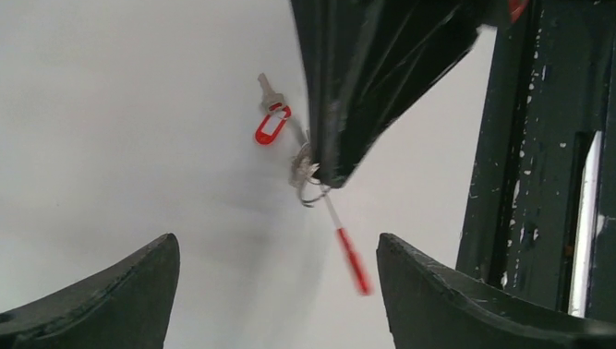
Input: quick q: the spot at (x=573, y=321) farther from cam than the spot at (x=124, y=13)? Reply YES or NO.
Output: NO.
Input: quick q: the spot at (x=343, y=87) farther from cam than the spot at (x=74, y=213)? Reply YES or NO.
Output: NO.
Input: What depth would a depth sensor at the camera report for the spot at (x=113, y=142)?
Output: 43.6 cm.
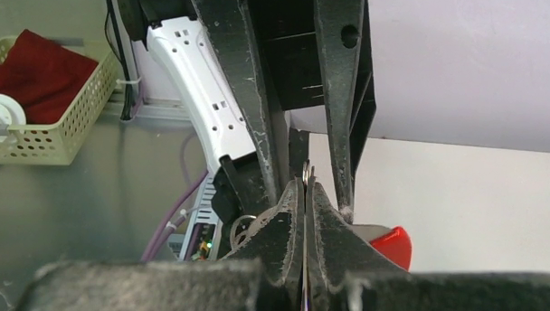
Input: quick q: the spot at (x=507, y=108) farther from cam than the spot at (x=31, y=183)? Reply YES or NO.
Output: YES.
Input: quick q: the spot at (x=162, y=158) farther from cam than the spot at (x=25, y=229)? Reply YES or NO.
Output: YES.
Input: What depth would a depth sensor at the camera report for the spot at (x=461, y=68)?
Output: 67.8 cm.
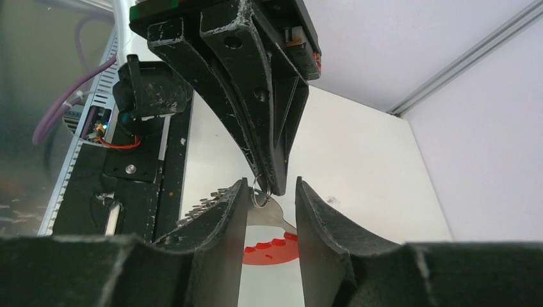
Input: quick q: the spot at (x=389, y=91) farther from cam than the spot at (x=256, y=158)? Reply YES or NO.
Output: YES.
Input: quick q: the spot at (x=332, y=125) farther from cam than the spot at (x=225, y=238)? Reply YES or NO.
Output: YES.
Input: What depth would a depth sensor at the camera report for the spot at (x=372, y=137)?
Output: 77.5 cm.
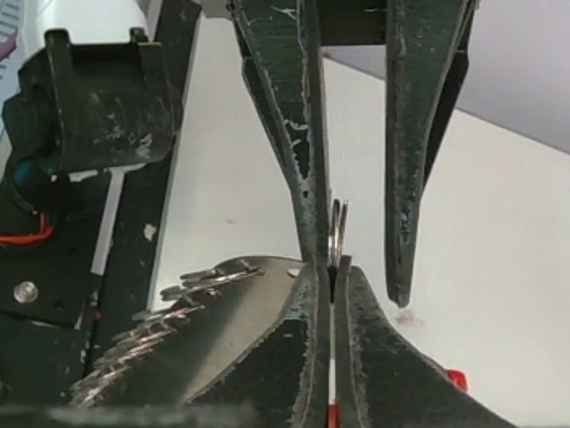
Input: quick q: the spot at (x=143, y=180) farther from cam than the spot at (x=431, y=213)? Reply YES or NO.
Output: NO.
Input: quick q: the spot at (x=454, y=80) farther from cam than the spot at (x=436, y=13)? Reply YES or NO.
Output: YES.
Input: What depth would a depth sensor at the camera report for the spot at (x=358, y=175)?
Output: 65.0 cm.
